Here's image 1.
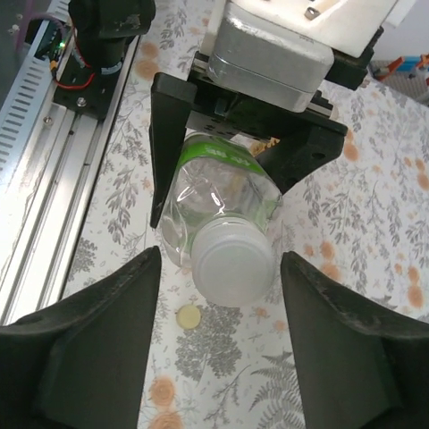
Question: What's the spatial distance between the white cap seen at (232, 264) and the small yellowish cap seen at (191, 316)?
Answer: Around 33.9 cm.

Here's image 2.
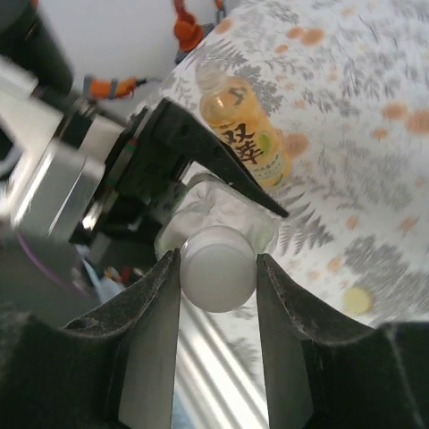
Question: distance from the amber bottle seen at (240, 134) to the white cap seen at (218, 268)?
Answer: Around 27.9 cm.

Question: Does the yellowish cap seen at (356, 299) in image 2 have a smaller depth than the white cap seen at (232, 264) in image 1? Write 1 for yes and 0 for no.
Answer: 0

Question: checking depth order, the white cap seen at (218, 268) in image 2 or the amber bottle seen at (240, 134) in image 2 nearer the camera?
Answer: The white cap.

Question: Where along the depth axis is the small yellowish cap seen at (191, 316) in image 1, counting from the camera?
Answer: Around 45.0 cm.

